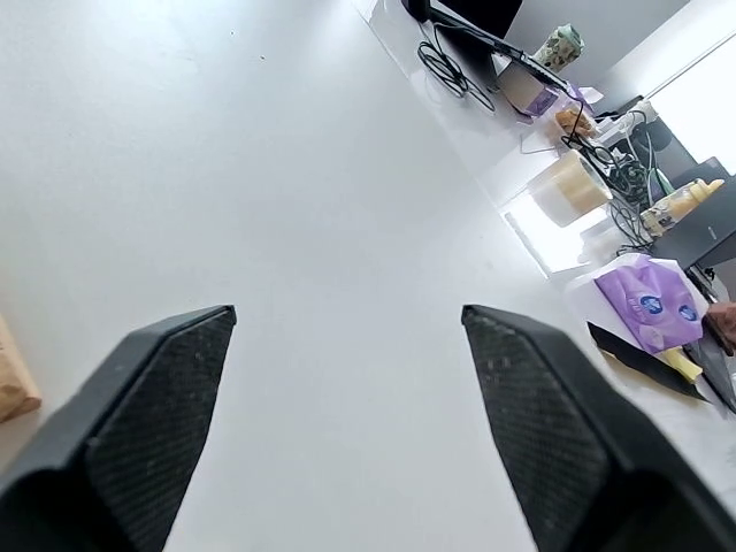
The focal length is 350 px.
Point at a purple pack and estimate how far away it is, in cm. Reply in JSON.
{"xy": [648, 293], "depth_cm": 42.9}
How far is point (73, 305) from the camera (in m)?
0.120
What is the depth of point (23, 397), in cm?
10.0
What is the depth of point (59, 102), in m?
0.151
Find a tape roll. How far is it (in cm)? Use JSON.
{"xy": [568, 189], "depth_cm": 58.6}
